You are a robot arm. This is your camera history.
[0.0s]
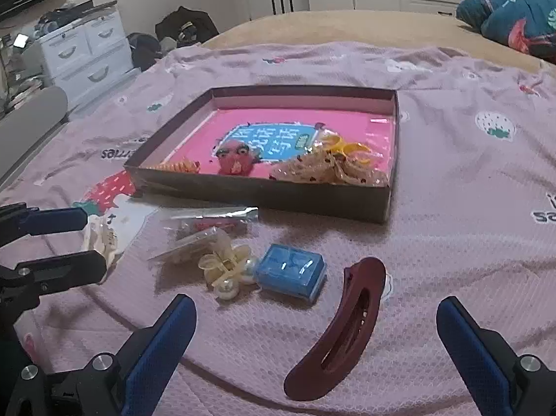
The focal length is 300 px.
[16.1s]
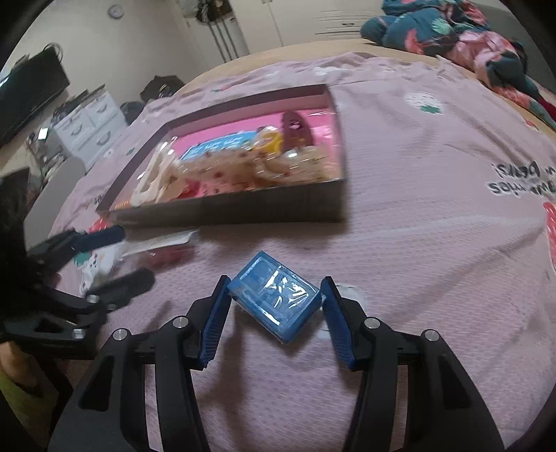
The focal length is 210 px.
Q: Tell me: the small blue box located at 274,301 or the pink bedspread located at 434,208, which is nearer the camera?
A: The small blue box is the nearer one.
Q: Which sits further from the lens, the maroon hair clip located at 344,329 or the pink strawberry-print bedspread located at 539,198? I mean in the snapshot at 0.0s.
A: It's the pink strawberry-print bedspread.
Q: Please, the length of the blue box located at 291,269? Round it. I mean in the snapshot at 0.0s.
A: It comes to about 2in.
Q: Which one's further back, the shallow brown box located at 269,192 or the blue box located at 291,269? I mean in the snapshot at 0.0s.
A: The shallow brown box lies farther out.
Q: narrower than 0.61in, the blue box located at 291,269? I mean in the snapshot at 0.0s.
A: no
